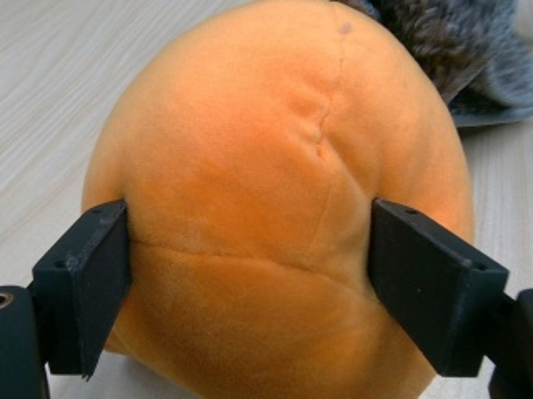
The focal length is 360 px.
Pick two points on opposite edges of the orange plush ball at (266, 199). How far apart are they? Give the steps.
Real size ~ 10.6 cm
Endpoints: (82, 199), (470, 199)
Size in the image = 470 - 82 = 388 px
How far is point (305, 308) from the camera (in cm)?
8.2
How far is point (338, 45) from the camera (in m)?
0.084
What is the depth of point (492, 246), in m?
0.159
